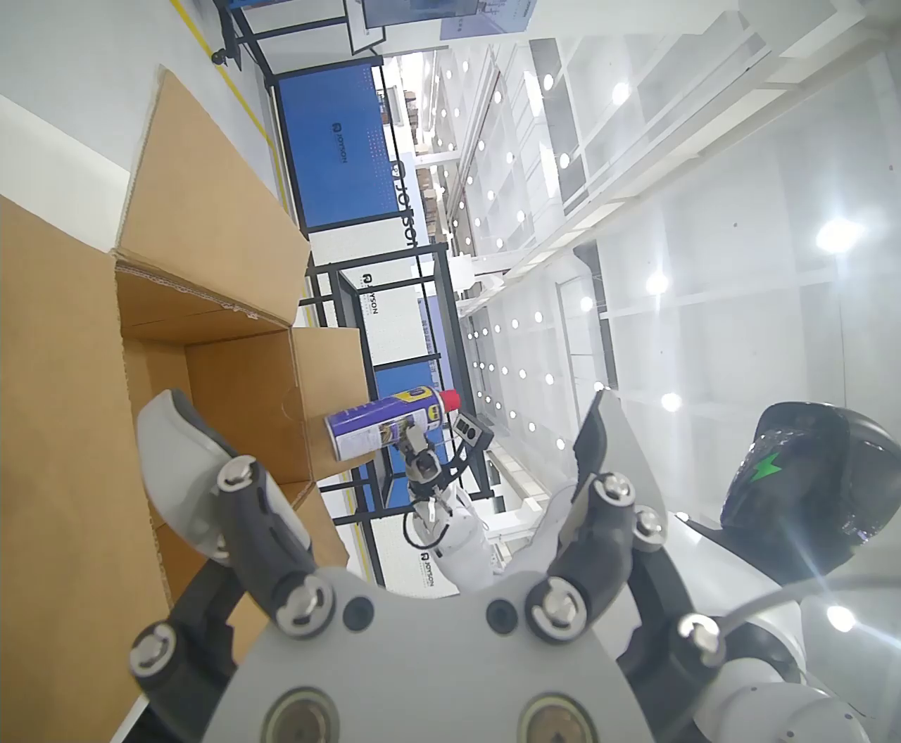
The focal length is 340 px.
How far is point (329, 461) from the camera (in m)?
0.505
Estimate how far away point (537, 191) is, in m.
4.768
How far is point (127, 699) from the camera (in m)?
0.125
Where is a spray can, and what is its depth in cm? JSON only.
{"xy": [376, 424], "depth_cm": 44.3}
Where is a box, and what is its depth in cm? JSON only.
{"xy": [192, 305], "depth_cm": 27.7}
